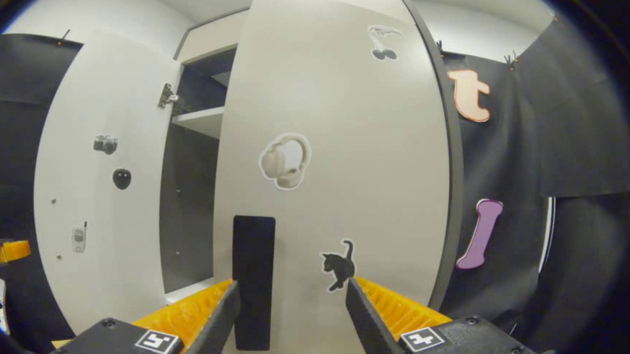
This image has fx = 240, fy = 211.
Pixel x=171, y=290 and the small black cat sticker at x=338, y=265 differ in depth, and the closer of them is the small black cat sticker at x=338, y=265.
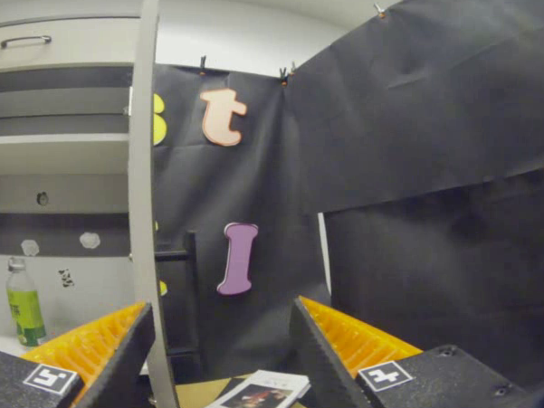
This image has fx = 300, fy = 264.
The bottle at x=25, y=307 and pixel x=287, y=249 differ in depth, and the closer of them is the bottle at x=25, y=307.
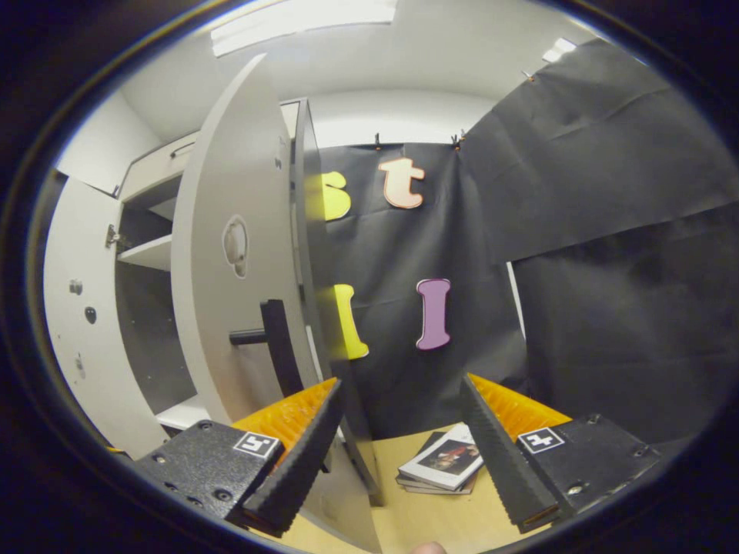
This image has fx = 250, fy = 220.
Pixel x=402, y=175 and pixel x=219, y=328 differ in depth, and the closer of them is pixel x=219, y=328.
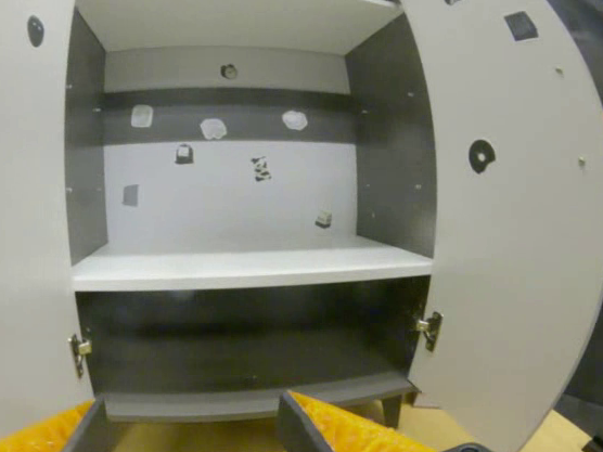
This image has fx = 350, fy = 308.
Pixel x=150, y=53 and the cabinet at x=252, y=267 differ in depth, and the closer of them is the cabinet at x=252, y=267.
